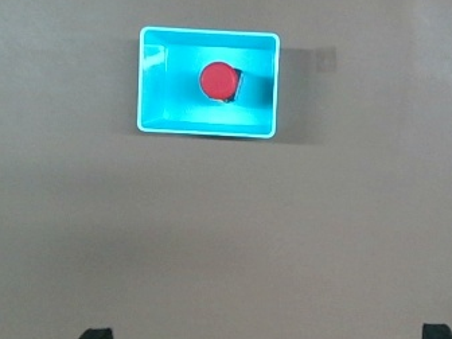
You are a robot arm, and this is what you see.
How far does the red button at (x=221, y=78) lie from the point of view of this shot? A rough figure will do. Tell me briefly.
21 in.

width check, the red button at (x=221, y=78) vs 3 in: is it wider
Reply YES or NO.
NO.

